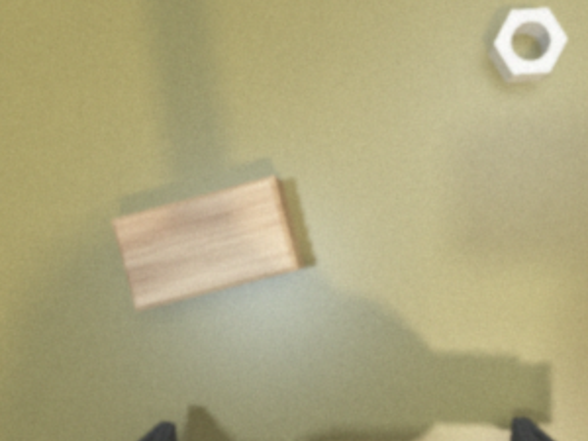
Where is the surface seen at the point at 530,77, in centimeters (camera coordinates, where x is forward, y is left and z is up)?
(14.4, -6.4, 3.8)

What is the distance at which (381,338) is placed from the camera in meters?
0.15

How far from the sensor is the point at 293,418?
154 millimetres

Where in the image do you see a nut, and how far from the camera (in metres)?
[539, 32], 0.144 metres

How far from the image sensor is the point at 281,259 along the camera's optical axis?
14.1 cm

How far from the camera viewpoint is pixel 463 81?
151 millimetres

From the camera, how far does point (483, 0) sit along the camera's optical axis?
151 millimetres

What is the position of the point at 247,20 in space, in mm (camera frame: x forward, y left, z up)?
(162, 12, 56)

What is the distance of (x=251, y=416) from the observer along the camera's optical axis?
156mm

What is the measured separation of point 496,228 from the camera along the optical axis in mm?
147

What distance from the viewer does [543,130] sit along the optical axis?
146 mm

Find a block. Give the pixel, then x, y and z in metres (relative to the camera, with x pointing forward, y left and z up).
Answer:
[208, 244], at (0.145, 0.022, -0.007)
